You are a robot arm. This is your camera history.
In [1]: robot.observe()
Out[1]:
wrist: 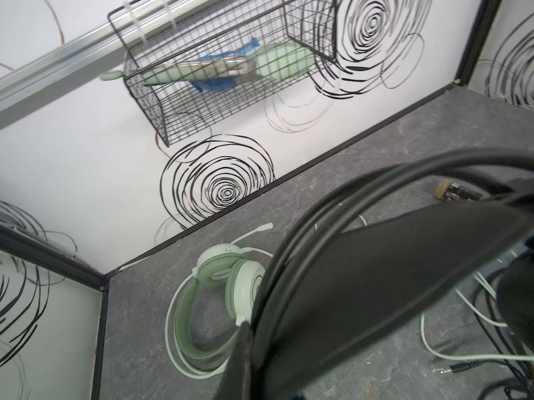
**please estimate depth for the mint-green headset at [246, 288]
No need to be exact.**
38cm.

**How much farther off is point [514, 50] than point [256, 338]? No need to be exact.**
50cm.

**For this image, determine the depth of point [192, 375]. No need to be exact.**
38cm.

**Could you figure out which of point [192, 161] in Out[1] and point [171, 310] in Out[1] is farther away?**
Point [192, 161] in Out[1].

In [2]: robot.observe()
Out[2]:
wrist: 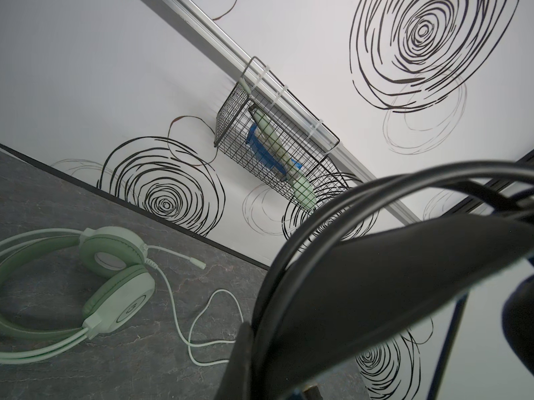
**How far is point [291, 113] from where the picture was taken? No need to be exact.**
48cm.

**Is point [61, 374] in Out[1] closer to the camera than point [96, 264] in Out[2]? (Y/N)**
N.

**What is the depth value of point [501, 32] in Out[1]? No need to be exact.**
58cm.

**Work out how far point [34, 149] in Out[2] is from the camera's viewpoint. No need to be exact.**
48cm.

